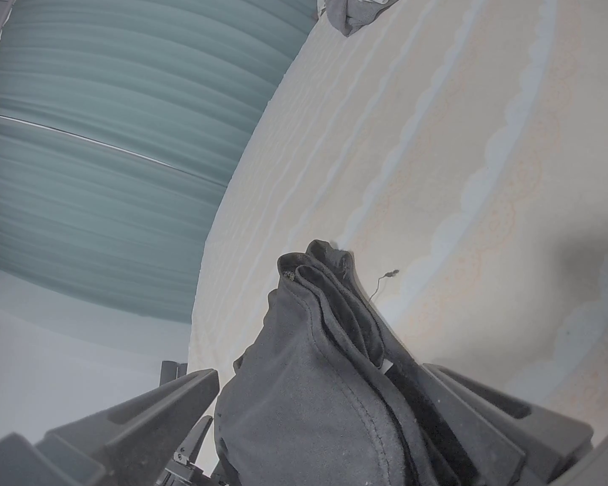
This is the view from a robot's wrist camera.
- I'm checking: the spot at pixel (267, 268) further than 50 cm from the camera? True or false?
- False.
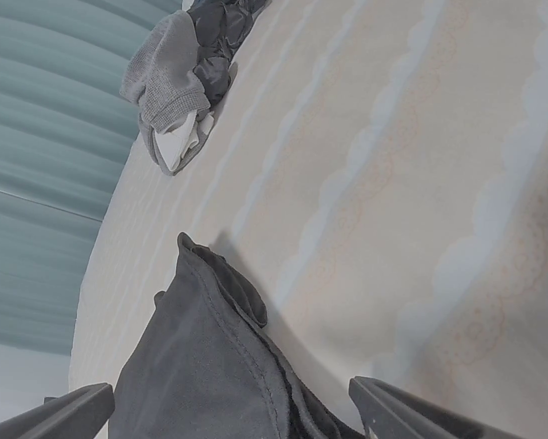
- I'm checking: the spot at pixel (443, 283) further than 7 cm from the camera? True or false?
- True.
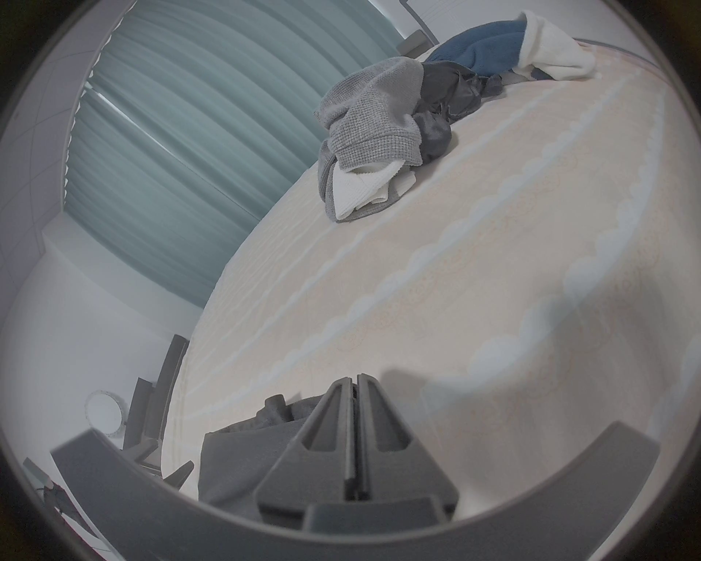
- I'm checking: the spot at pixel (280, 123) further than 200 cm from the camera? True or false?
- False.
